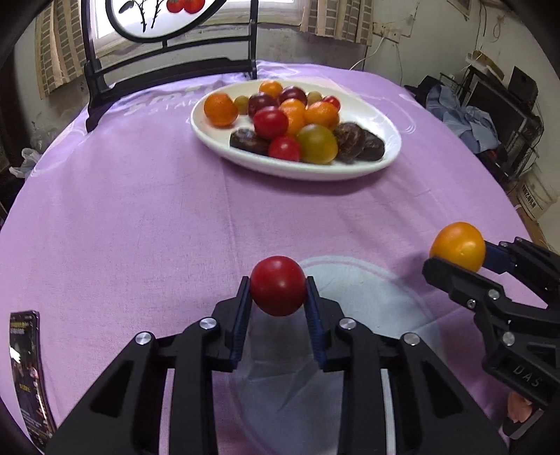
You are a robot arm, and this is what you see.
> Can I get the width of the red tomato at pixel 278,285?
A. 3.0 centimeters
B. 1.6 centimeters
A
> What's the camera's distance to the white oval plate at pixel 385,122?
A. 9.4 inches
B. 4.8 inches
A
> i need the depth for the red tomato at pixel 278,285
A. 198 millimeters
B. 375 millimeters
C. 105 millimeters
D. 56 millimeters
C
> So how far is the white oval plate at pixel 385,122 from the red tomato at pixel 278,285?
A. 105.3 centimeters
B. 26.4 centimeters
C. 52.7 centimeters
B
